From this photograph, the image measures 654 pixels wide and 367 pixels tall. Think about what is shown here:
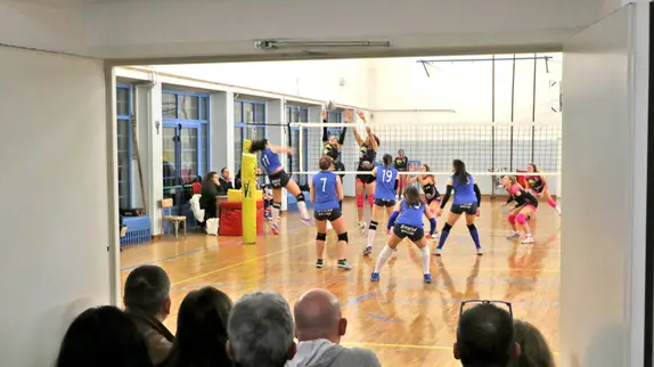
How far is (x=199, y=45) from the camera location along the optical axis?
153 inches

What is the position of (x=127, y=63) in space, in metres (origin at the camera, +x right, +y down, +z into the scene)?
(-0.99, -0.60, 4.11)

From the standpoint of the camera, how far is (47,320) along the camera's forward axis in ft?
12.2

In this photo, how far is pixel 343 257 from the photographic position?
11839mm

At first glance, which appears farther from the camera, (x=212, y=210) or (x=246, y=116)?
(x=246, y=116)

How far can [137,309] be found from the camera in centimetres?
323

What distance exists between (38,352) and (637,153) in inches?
106

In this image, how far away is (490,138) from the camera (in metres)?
24.1

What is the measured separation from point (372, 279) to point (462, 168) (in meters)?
2.92

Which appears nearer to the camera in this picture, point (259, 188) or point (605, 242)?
point (605, 242)

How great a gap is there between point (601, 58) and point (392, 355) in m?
4.49

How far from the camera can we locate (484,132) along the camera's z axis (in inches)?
945

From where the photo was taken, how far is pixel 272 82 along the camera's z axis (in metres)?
19.9

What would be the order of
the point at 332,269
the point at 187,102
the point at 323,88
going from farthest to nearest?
1. the point at 323,88
2. the point at 187,102
3. the point at 332,269

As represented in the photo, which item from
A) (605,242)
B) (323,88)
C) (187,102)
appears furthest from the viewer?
(323,88)

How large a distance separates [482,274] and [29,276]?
797cm

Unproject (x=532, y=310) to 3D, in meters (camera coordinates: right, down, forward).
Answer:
(2.08, 1.29, 8.56)

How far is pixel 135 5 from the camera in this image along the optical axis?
13.0 ft

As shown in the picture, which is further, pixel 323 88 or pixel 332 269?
pixel 323 88

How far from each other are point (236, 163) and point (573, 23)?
618 inches

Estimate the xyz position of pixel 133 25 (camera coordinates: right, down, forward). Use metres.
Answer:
(-0.92, -0.75, 3.97)

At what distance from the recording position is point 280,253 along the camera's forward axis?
1285cm

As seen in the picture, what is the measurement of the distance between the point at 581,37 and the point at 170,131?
559 inches
